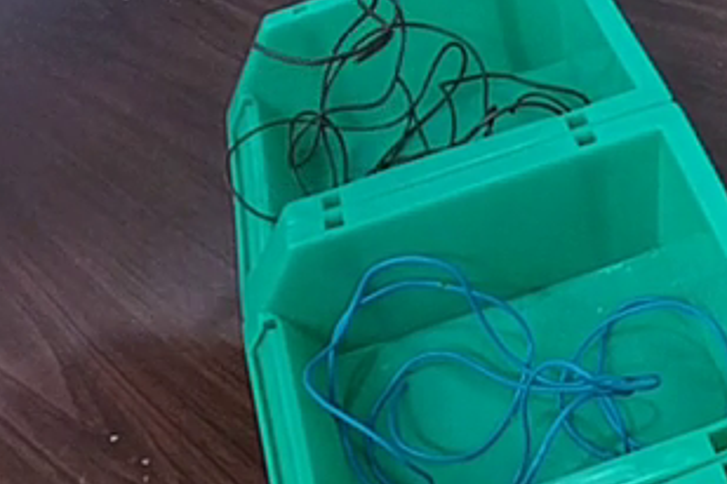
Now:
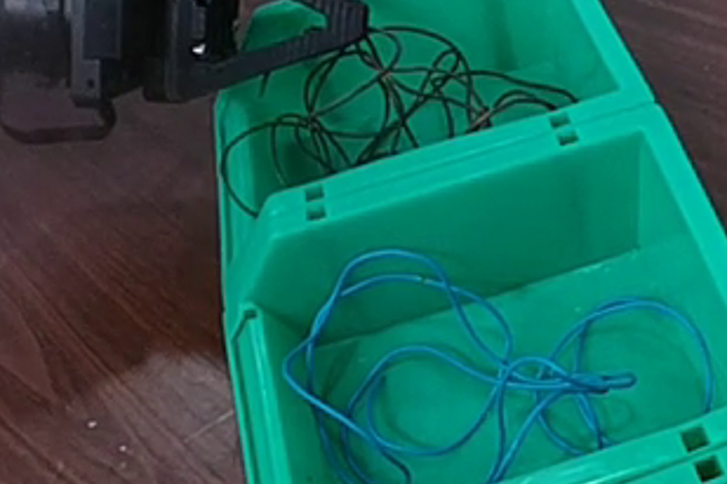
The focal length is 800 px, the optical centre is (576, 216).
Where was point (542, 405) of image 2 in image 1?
[567, 409]
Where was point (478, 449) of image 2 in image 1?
[503, 454]
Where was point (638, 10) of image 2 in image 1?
[650, 7]
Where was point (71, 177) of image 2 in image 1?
[85, 190]
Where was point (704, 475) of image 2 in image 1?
out of view
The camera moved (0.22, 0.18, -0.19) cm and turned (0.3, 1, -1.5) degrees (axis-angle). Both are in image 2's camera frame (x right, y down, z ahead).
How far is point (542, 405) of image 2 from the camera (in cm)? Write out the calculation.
Match in image 1: (567, 409)
Lens distortion: small
Without the rotation = (567, 409) rotated by (-0.3, -1, 1.5) degrees = (548, 413)
Parallax in y = 413 − 405 = 8 px, too small to triangulate
Depth ≈ 29.7 cm
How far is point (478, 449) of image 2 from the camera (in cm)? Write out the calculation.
Match in image 1: (503, 454)
Lens distortion: too large to triangulate
Depth ≈ 28.9 cm
